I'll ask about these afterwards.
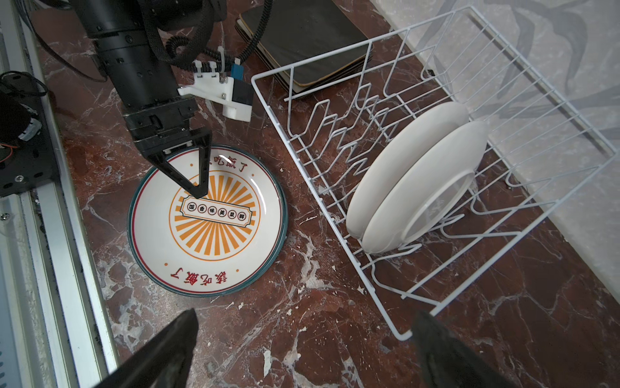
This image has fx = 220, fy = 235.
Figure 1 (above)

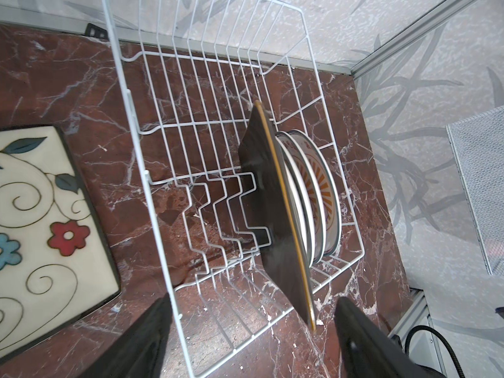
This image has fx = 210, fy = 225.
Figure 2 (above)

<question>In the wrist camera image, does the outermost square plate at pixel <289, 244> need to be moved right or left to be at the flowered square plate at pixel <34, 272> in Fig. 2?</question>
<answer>left</answer>
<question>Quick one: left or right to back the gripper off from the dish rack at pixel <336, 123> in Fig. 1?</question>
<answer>left</answer>
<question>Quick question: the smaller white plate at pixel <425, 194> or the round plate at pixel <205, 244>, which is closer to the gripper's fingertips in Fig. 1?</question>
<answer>smaller white plate</answer>
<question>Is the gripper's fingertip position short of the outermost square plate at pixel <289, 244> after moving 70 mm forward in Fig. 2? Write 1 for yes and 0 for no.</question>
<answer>1</answer>
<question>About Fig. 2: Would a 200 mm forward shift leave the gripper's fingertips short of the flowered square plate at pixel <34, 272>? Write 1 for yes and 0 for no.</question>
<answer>0</answer>
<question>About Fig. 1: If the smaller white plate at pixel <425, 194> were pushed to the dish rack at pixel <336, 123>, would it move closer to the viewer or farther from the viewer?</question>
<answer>farther</answer>
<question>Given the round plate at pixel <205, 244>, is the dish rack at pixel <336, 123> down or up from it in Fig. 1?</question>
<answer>up</answer>
